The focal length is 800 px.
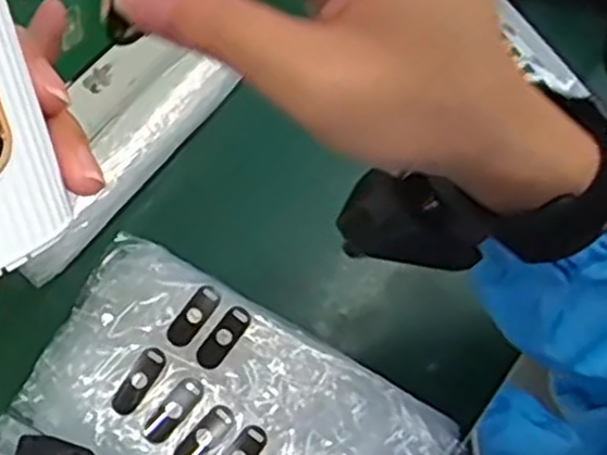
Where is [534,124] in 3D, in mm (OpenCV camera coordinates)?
(71, -32, 274)

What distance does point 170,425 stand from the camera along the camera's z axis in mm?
427

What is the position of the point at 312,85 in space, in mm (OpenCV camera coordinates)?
(2, -41, 236)

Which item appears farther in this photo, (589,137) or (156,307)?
(156,307)

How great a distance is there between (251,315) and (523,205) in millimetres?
199

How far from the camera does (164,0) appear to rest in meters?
0.223

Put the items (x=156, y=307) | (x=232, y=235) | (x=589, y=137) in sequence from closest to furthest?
(x=589, y=137) < (x=156, y=307) < (x=232, y=235)

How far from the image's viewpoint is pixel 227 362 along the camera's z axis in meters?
0.447

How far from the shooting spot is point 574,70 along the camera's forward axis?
62.9 centimetres

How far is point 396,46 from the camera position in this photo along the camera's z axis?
234 mm

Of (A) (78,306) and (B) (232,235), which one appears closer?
(A) (78,306)

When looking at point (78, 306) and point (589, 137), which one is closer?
point (589, 137)

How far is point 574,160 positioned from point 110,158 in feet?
0.938

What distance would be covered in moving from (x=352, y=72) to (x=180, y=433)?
26.0 cm

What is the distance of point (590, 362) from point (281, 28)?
211mm

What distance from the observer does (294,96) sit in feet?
0.782

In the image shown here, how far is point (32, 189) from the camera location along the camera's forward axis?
19.2cm

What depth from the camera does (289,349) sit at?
45.6 cm

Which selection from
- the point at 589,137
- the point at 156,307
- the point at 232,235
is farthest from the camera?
the point at 232,235

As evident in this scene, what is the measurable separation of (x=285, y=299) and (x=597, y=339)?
204mm

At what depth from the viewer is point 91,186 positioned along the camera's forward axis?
0.206 meters

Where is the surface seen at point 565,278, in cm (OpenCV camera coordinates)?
(9.9, 2.1, 33.8)

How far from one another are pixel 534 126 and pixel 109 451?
0.900 feet
